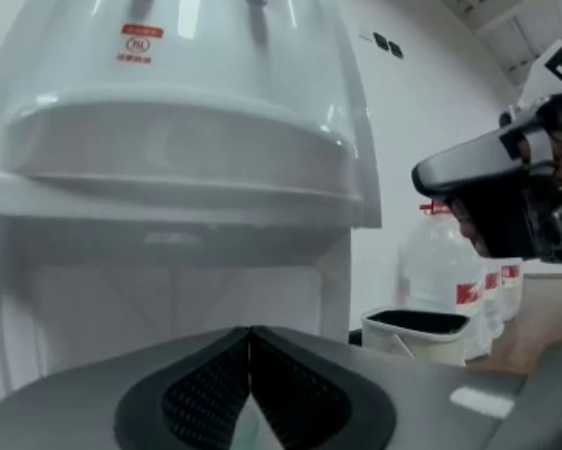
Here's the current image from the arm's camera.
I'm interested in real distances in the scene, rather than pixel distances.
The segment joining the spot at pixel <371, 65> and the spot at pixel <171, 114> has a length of 45.6 inches.
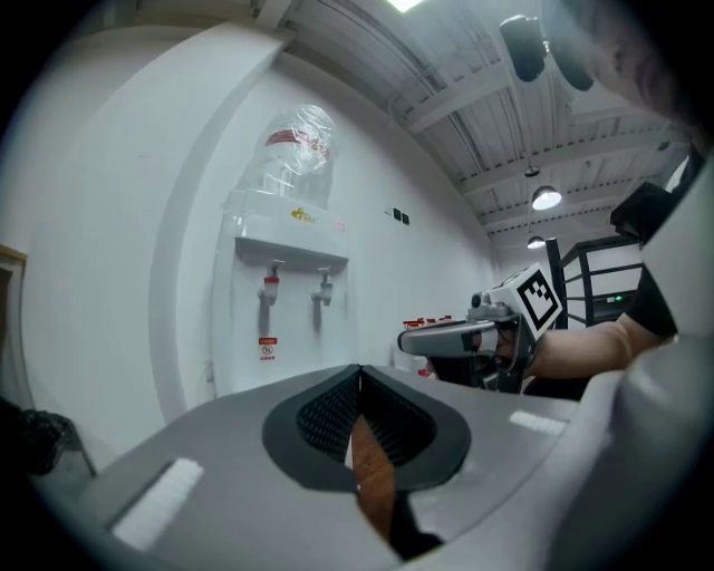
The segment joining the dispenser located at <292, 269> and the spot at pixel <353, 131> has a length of 56.5 inches.
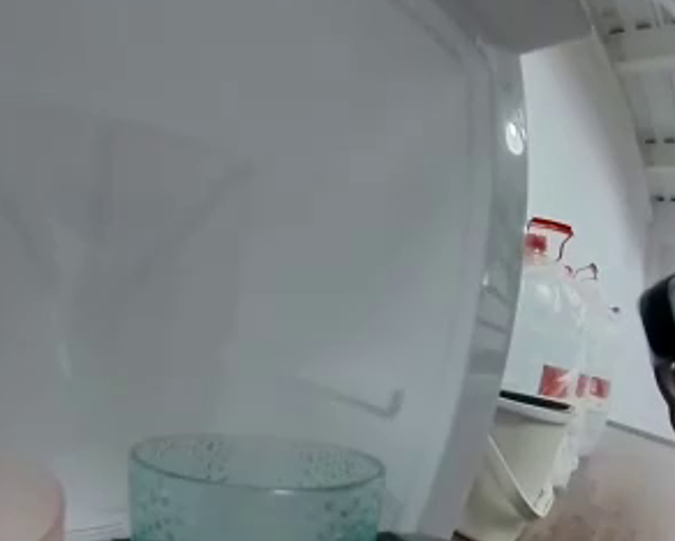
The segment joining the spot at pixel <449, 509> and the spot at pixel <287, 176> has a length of 8.3 inches.
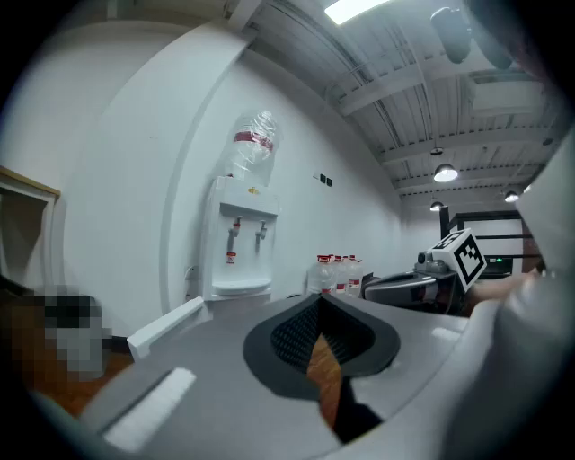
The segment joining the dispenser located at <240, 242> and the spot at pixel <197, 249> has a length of 16.5 inches.
